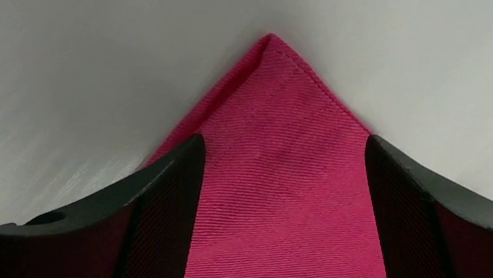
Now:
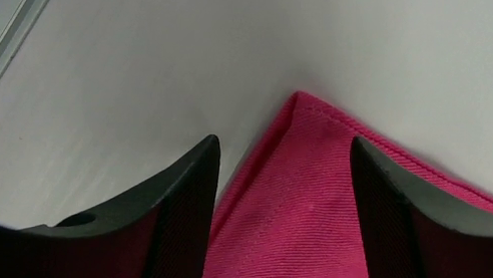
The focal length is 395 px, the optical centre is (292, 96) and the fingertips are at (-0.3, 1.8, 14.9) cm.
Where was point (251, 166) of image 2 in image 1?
[210, 100]
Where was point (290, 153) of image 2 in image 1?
[252, 93]
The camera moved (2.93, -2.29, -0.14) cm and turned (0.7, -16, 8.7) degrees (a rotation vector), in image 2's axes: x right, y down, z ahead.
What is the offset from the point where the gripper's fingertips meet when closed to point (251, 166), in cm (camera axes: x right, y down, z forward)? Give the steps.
In image 1: (210, 100)
Lens distortion: small
With the camera's turn undone = (210, 100) rotated by (-0.7, 16, -8.7) degrees = (323, 109)
Parallax in x = 323 - 251 = 72 px
Pixels from centre = 323 - 292 = 31 px
Depth = (focal length * move right - pixels from centre * move ahead) / parallax = (395 * 2.93 - 31 * (-0.14)) / 72 = (1157.35 - (-4.34)) / 72 = 1161.69 / 72 = 16.1 cm
Right of the camera = (x - centre x) * depth / focal length = (251 - 292) * 16.1 / 395 = -1.7 cm
Down from the camera = (y - centre y) * depth / focal length = (166 - 96) * 16.1 / 395 = 2.9 cm
Offset = (right, down, depth) - fingertips = (-1.7, 2.9, 16.1) - (-0.3, 1.8, 14.9) = (-1.4, 1.1, 1.2) cm
Is that point where the fingertips would close? maybe
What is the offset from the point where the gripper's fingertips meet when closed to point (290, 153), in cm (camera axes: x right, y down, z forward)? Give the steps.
In image 1: (252, 93)
Lens distortion: small
With the camera's turn undone = (252, 93) rotated by (-0.7, 16, -8.7) degrees = (363, 96)
Parallax in x = 363 - 290 = 73 px
Pixels from centre = 363 - 292 = 71 px
Depth = (focal length * move right - pixels from centre * move ahead) / parallax = (395 * 2.93 - 71 * (-0.14)) / 73 = (1157.35 - (-9.94)) / 73 = 1167.29 / 73 = 16.0 cm
Right of the camera = (x - centre x) * depth / focal length = (290 - 292) * 16.0 / 395 = -0.1 cm
Down from the camera = (y - centre y) * depth / focal length = (153 - 96) * 16.0 / 395 = 2.3 cm
Offset = (right, down, depth) - fingertips = (-0.1, 2.3, 16.0) - (-0.3, 1.8, 14.9) = (0.2, 0.5, 1.1) cm
Is that point where the fingertips would close? maybe
